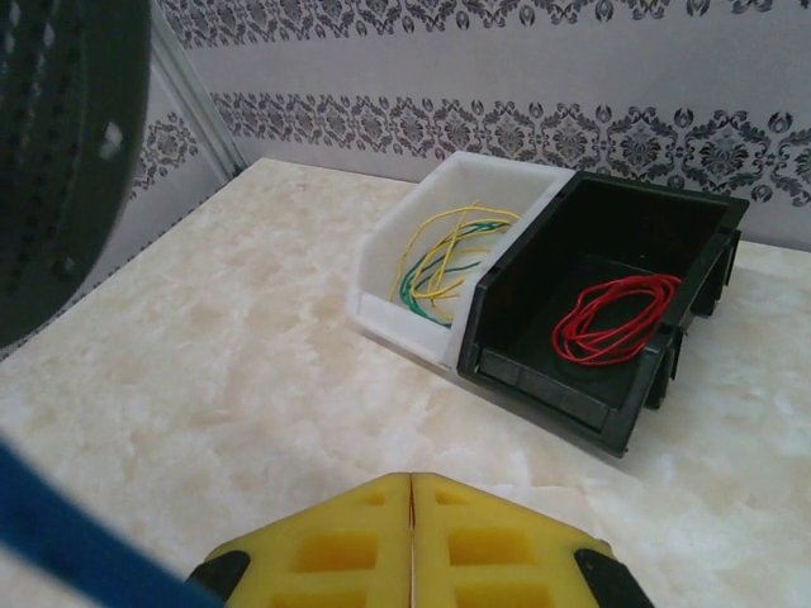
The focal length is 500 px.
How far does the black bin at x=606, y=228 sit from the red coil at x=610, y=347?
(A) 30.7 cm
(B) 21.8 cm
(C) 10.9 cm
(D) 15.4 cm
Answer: (C)
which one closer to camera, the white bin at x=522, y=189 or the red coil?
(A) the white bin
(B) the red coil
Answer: (B)
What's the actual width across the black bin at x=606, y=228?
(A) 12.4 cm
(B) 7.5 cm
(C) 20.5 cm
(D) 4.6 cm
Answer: (A)
